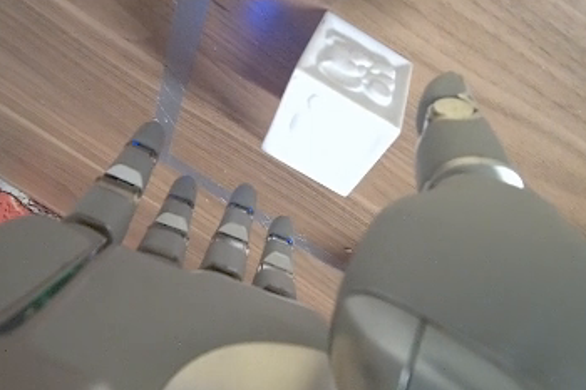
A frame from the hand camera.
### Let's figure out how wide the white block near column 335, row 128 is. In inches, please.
about 2.0 in

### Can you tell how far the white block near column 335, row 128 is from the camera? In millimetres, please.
about 173 mm

